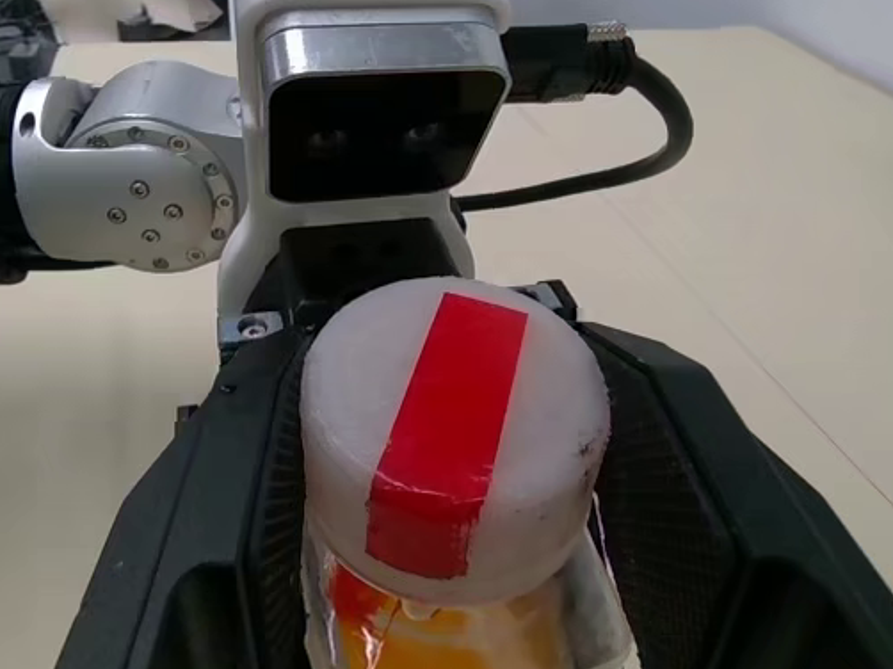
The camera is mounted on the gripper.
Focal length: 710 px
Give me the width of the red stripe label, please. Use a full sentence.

Side to side, the width of the red stripe label is about 0.011m.

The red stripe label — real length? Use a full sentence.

The longest side of the red stripe label is approximately 0.034m.

